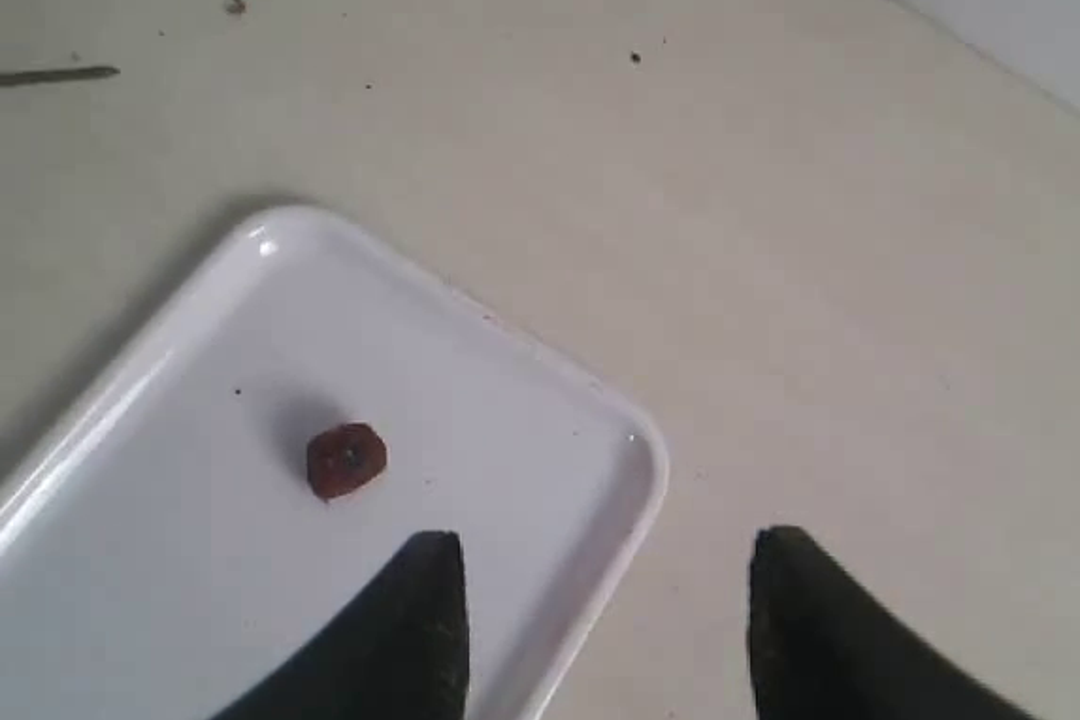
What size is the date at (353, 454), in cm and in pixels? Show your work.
Physical size ≈ 2.8 cm
Edges: (308, 477), (382, 440)
Size in the image = √((382 - 308)² + (477 - 440)²) = 83 px
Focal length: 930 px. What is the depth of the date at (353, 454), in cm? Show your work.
Depth = focal length · physical size / size in the image = 930 · 2.8 / 83 = 31.4 cm
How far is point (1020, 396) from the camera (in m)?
0.393
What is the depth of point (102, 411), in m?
0.332
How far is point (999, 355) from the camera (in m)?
0.399
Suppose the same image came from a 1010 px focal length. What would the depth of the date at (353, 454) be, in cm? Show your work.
Depth = focal length · physical size / size in the image = 1010 · 2.8 / 83 = 34.1 cm
